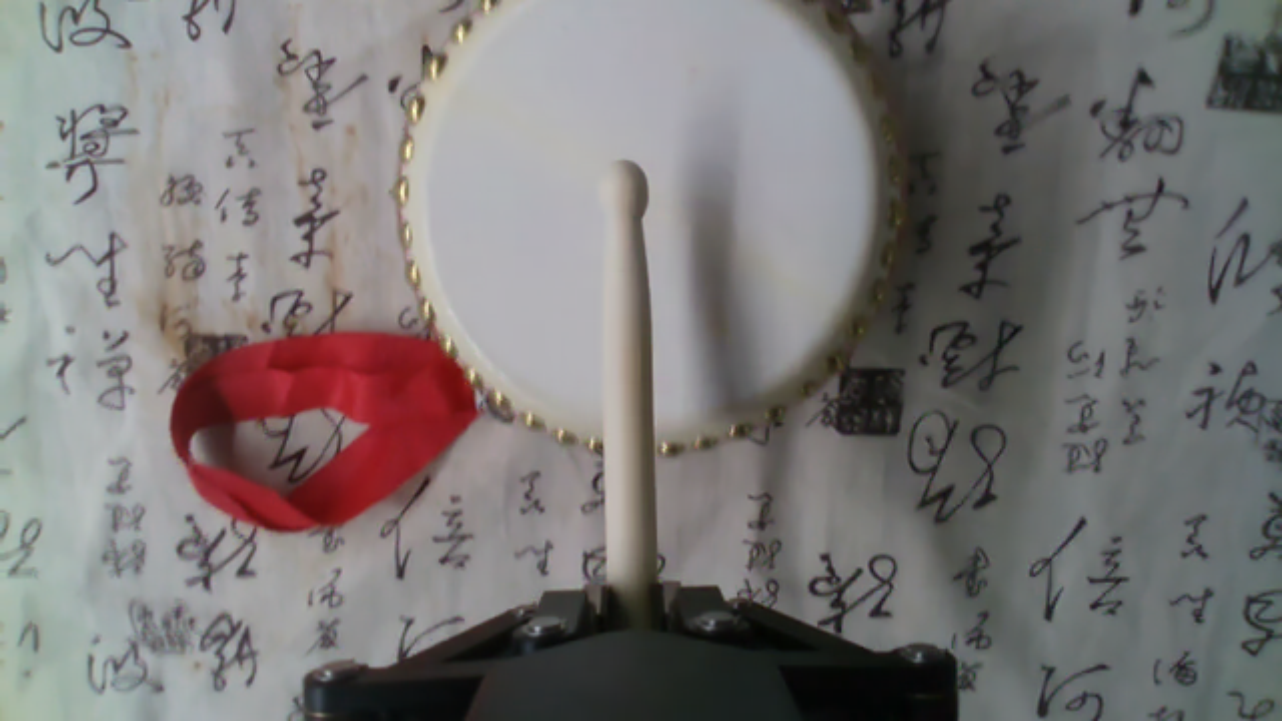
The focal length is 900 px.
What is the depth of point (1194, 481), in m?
0.403
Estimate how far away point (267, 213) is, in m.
0.407
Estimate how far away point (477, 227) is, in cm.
28.7
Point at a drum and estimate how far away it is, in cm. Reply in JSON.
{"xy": [718, 91], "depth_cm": 27.5}
